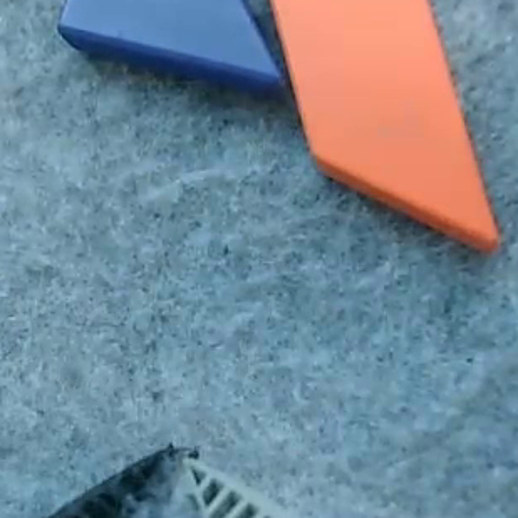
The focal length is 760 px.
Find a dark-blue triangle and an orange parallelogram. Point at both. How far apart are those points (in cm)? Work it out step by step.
Dark-blue triangle: at (160, 9), depth ≈ 13.9 cm
Orange parallelogram: at (352, 12), depth ≈ 12.9 cm
Gap in the image plane ≈ 3.4 cm
Depth gap = 13.9 − 12.9 = 1.0 cm
Total distance = √(gap in the image plane² + depth gap²) = √(3.4² + 1.0²) = 3.5 cm
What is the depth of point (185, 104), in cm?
14.7
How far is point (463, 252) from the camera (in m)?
0.130
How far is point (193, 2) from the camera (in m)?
0.137
